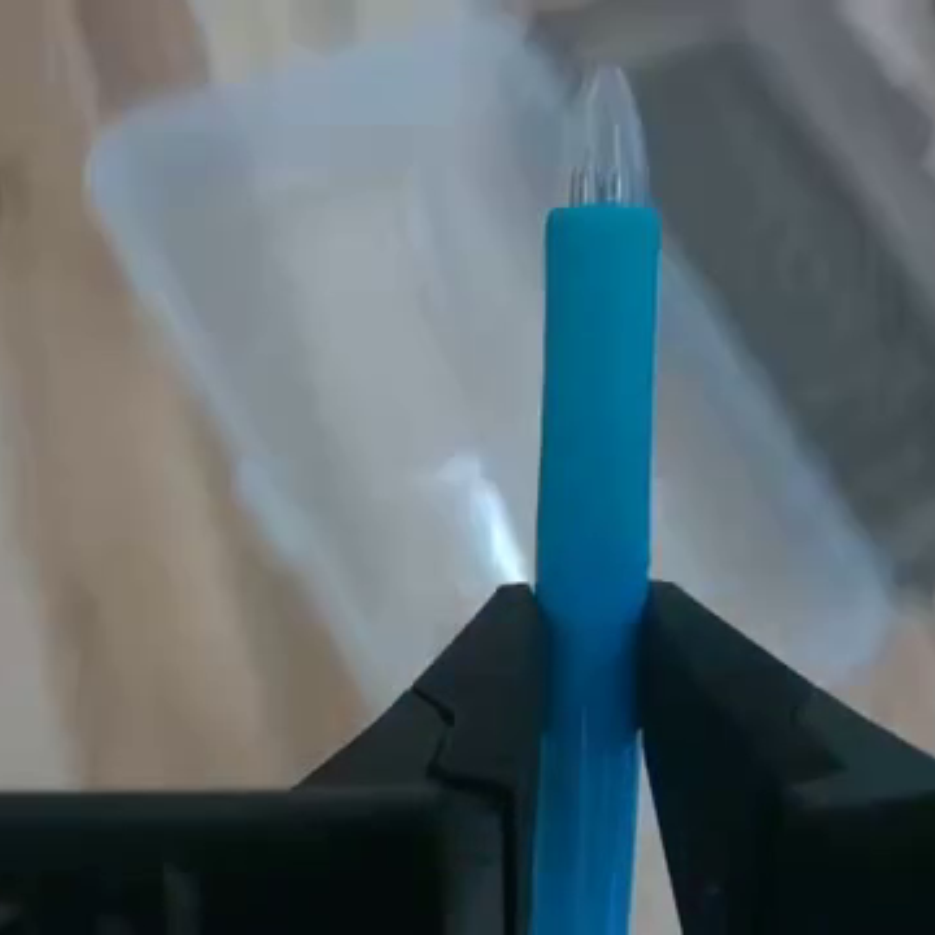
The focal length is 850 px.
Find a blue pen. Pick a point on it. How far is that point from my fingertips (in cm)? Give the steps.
Where the fingertips would meet: pixel (583, 619), depth ≈ 10.9 cm
Blue pen: pixel (603, 229), depth ≈ 9.4 cm
Forward = object depth − fingertip depth = 9.4 − 10.9 = -1.5 cm
Right of the fingertips ≈ 0.1 cm
Down from the fingertips ≈ -4.6 cm
Distance = √(forward² + right² + down²) = √((-1.5)² + 0.1² + (-4.6)²) = 4.8 cm
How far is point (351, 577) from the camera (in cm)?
22.7
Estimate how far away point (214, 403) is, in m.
0.232
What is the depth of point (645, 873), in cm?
23.1
